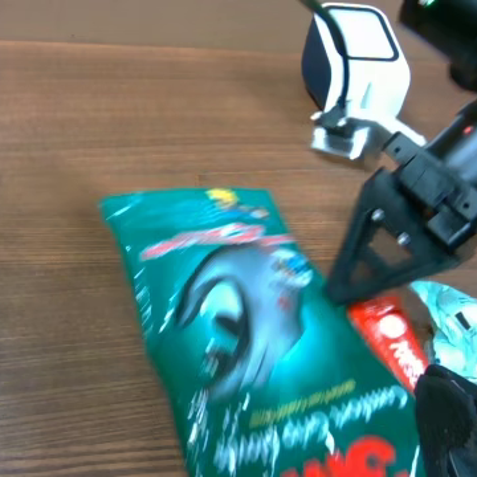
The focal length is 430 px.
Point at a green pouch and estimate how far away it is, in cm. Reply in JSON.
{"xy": [293, 406], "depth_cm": 22.1}
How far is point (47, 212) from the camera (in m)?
0.325
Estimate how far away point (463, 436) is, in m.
0.075
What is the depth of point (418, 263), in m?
0.239
